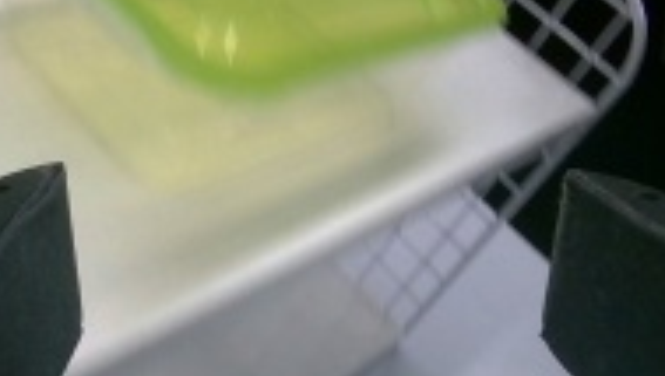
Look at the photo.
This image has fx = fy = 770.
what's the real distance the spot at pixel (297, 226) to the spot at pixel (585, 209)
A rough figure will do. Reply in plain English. They're about 123 millimeters apart.
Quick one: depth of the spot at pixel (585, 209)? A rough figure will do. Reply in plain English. That's 102 millimeters.
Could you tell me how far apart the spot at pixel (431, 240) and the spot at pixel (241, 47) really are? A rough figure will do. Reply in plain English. roughly 437 millimeters
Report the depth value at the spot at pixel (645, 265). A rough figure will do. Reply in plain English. It's 91 millimeters away.
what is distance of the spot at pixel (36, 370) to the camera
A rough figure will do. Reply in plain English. Roughly 88 millimeters from the viewpoint.
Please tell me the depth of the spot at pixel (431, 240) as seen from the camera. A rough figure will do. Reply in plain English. Around 597 millimeters.
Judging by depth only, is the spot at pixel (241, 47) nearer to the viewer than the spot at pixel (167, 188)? Yes.
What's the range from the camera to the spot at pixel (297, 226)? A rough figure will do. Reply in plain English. 217 millimeters from the camera.
